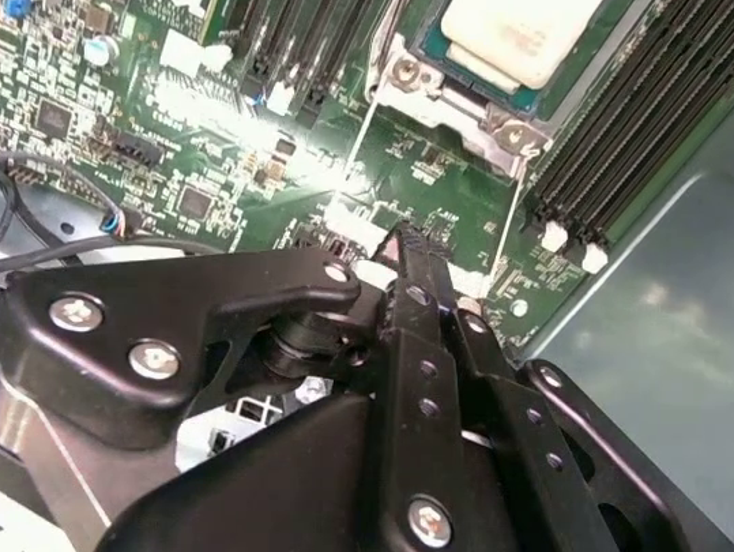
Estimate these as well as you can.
Q: Please verify whether the lens is less than 30cm from the silvery cpu cover near (471, 102). True or false?
A: True
Q: Determine the distance from the silvery cpu cover near (471, 102) to the spot at pixel (335, 22).
A: About 5.4cm
Q: ok so the spot at pixel (226, 2) and the spot at pixel (150, 345), which one is further away from the camera in this shot
A: The spot at pixel (226, 2)
Q: Give the depth of the spot at pixel (646, 147) relative to the camera.
A: About 20.4cm
Q: nearer the camera? the spot at pixel (162, 312) or the spot at pixel (335, 22)
A: The spot at pixel (162, 312)
Q: Can you tell how far the spot at pixel (552, 221) is from the camera?
A: About 21.1cm
